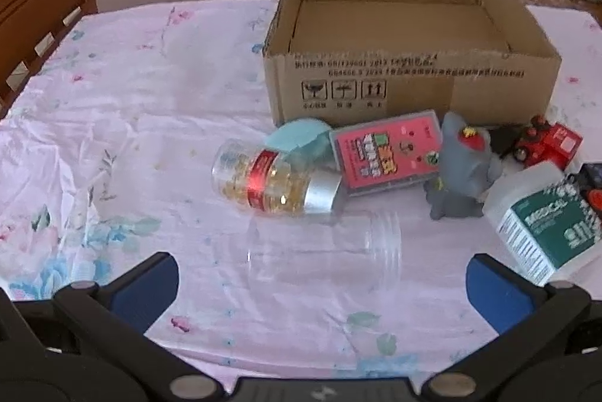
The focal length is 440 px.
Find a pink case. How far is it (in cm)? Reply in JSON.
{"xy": [382, 158], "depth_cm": 33.3}
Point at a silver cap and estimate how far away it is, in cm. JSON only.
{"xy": [323, 192], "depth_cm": 28.7}
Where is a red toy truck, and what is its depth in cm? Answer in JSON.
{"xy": [547, 143], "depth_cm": 32.8}
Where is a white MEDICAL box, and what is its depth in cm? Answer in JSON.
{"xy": [544, 223], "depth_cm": 25.7}
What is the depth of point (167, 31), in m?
0.516
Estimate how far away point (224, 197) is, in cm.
33.1
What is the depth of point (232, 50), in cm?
48.1
